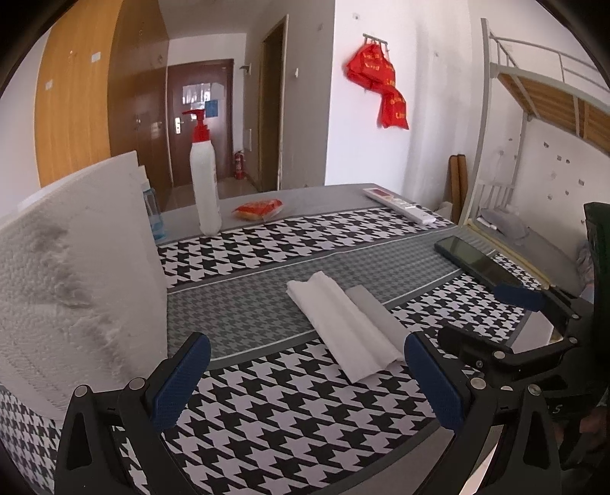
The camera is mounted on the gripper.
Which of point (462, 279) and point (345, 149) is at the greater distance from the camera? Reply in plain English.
My answer is point (345, 149).
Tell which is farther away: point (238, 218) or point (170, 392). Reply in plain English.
Point (238, 218) sits farther back.
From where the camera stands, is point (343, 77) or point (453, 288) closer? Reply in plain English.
That would be point (453, 288).
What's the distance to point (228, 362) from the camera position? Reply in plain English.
Roughly 17.3 centimetres.
